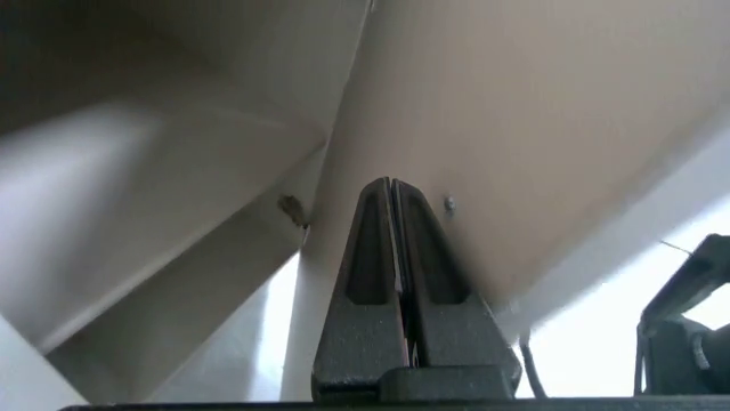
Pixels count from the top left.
Can you tell how far the point at <186, 128> is from the camera, in cm? Reply in plain English.
Answer: Roughly 42.4 centimetres from the viewpoint.
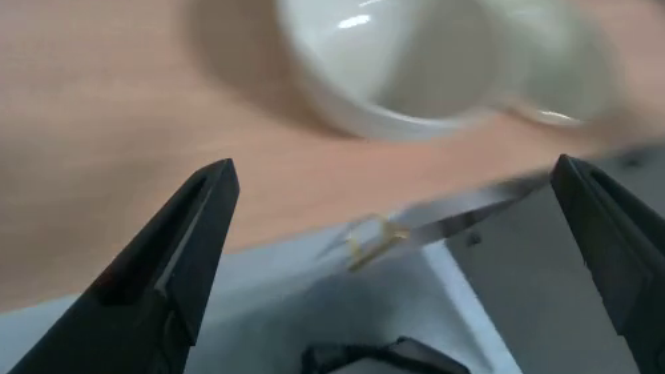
Can you tell how far the point at <375, 159> is from the camera, in cm? Reply in plain English.
Answer: Roughly 27.4 centimetres from the viewpoint.
